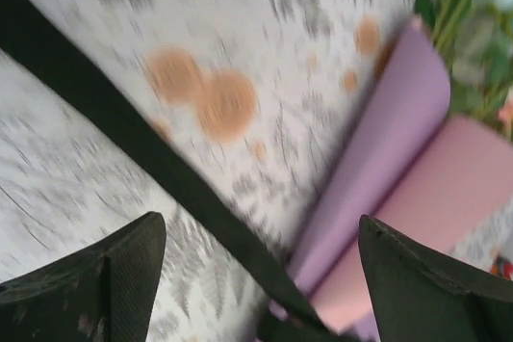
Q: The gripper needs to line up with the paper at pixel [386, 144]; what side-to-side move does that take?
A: 9.9 cm to the right
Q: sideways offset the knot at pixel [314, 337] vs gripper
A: 4.4 cm to the right
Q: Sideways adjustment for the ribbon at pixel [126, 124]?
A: 7.5 cm to the left
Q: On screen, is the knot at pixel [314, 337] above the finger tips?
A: no
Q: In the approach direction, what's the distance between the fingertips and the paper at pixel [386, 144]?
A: around 12.8 cm
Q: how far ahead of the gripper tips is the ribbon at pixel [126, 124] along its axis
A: around 7.4 cm
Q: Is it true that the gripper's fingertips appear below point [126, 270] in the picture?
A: no
